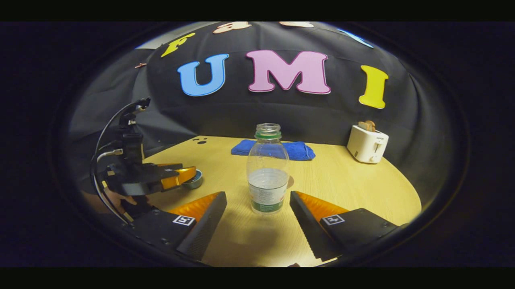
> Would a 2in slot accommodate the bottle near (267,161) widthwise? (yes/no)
no
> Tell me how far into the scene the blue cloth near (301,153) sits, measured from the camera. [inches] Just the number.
21.9
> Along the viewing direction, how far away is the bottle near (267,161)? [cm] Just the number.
18.5
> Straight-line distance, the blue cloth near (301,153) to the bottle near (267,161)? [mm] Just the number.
412
